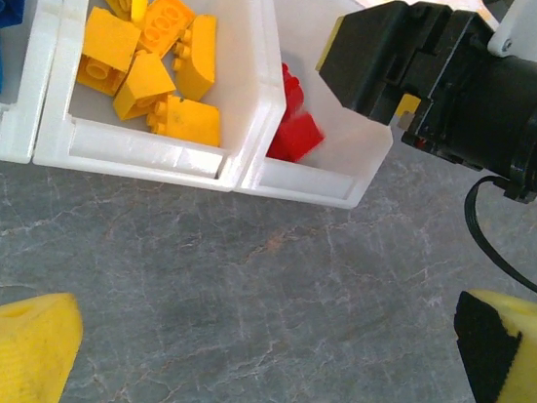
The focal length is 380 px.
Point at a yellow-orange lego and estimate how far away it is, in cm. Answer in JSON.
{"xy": [110, 44], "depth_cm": 23.8}
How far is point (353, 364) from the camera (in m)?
0.303
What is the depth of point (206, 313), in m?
0.249
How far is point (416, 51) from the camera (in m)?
0.187
